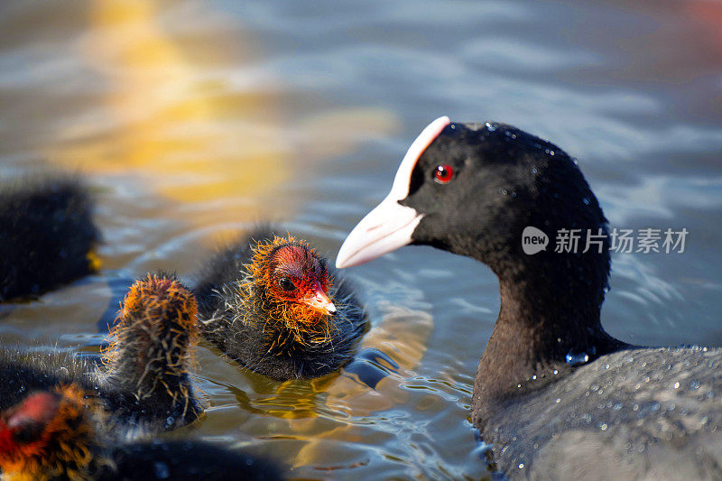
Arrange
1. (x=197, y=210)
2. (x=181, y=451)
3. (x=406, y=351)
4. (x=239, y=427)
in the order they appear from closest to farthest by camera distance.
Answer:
(x=181, y=451) → (x=239, y=427) → (x=406, y=351) → (x=197, y=210)

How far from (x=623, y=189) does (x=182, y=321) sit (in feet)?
16.2

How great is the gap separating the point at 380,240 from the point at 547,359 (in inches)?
33.5

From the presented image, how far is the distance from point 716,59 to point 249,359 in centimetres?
708

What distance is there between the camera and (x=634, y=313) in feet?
30.3

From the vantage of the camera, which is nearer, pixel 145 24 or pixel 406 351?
pixel 406 351

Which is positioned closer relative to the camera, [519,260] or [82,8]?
[519,260]

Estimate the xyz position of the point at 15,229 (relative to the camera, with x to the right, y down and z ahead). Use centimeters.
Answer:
(-181, -6, 883)

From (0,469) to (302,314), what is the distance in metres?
2.59

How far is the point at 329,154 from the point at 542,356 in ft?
16.9

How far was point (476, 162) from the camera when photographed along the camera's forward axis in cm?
638

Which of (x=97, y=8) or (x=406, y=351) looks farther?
(x=97, y=8)

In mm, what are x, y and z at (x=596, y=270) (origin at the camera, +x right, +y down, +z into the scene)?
(931, 118, 6660)

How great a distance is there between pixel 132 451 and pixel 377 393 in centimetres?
207

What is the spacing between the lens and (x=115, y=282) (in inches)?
370

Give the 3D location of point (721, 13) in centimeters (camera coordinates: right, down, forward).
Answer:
(324, -205, 1512)

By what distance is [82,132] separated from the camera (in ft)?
40.1

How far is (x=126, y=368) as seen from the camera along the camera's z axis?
670 centimetres

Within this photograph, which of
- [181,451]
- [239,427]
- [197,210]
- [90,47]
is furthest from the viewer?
[90,47]

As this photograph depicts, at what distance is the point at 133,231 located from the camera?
33.8ft

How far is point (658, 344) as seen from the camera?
878 centimetres

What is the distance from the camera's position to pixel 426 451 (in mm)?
7102

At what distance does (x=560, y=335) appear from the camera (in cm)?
682
